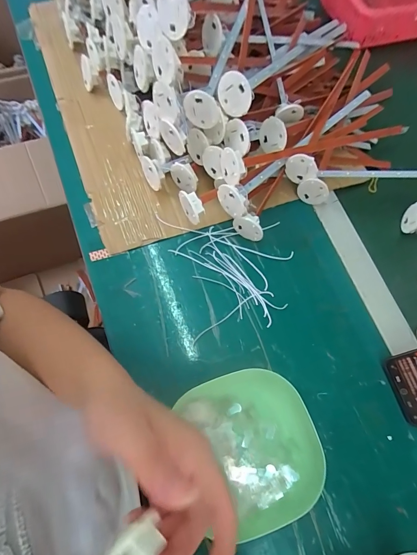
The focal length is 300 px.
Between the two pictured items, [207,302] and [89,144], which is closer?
[207,302]

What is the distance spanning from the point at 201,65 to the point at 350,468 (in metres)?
0.469

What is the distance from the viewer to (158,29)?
0.366 meters

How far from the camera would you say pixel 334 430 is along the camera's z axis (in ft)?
0.946

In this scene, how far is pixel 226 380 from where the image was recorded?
289 mm

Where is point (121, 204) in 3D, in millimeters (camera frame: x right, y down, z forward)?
(-108, -84, 405)

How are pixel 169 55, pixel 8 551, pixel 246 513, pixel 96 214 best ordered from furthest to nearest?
pixel 96 214, pixel 169 55, pixel 246 513, pixel 8 551

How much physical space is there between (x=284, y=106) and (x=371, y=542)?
494 mm

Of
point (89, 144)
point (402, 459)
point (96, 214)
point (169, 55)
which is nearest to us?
point (402, 459)

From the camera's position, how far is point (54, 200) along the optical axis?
1025mm

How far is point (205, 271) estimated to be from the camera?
0.369 m

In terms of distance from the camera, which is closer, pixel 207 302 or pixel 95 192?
pixel 207 302

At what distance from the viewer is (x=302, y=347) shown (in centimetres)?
32.7

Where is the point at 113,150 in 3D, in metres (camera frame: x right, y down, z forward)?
(-0.128, -0.165, 0.454)

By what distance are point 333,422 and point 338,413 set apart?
11 mm

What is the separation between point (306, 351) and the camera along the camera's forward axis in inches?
12.83

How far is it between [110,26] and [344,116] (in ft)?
1.083

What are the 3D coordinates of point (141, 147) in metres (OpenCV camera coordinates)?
(-0.081, -0.152, 0.406)

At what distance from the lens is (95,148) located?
0.450m

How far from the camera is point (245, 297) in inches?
13.96

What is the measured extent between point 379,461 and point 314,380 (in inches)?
4.07

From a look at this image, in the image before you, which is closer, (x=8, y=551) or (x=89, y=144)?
(x=8, y=551)

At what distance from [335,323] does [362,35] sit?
48.5 centimetres
